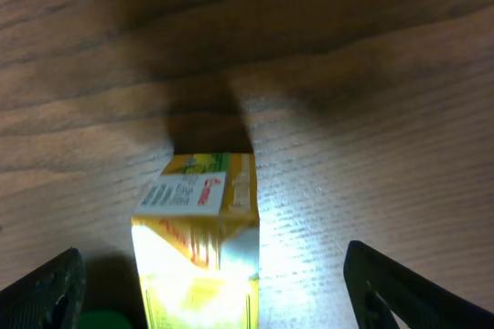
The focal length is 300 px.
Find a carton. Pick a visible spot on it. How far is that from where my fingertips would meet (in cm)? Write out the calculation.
Where the fingertips would meet: pixel (207, 272), depth ≈ 9.5 cm
Carton: pixel (196, 220), depth ≈ 8.5 cm
Forward = object depth - fingertip depth = 8.5 - 9.5 = -1.0 cm
Right of the fingertips ≈ -0.3 cm
Down from the fingertips ≈ -1.8 cm
Total distance = sqrt(forward^2 + right^2 + down^2) = sqrt((-1.0)^2 + (-0.3)^2 + (-1.8)^2) = 2.1 cm
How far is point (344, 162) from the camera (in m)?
0.13
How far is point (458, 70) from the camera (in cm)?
11.6
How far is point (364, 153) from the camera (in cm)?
13.0
